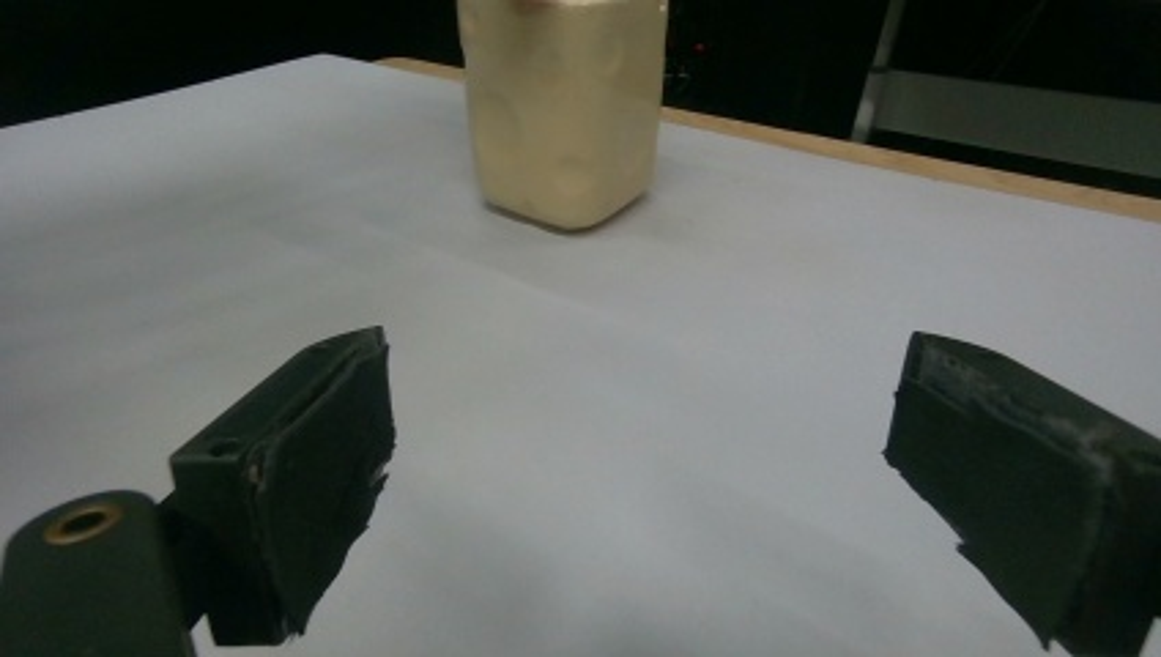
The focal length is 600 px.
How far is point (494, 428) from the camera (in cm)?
20.5
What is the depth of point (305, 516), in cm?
6.8
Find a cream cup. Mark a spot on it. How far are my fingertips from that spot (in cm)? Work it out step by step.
Where the fingertips would meet: pixel (626, 362), depth ≈ 11.2 cm
Cream cup: pixel (565, 110), depth ≈ 26.9 cm
Ahead = object depth − fingertip depth = 26.9 − 11.2 = 15.7 cm
Right of the fingertips ≈ -1.5 cm
Down from the fingertips ≈ -10.5 cm
Straight-line distance = √(ahead² + right² + down²) = √(15.7² + (-1.5)² + (-10.5)²) = 18.9 cm
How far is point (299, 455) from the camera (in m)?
0.067
